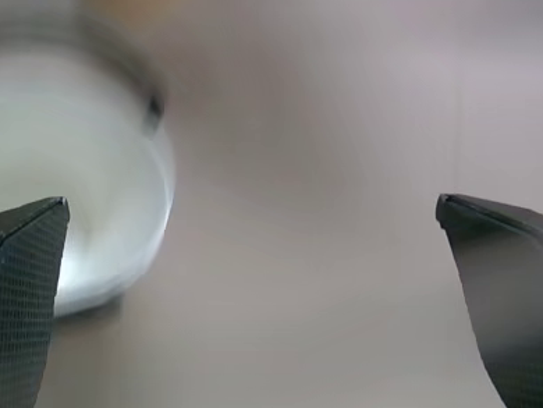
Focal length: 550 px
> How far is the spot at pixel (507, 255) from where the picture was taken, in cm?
Somewhere near 8.5 centimeters.
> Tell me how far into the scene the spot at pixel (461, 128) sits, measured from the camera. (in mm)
Approximately 434 millimeters.
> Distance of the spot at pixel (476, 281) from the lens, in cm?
9.4 centimeters from the camera.
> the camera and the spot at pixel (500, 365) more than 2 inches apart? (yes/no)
Yes.
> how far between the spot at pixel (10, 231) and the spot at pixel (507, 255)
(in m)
I'd say 0.071 meters.
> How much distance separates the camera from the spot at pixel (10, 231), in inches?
It's roughly 2.9 inches from the lens.
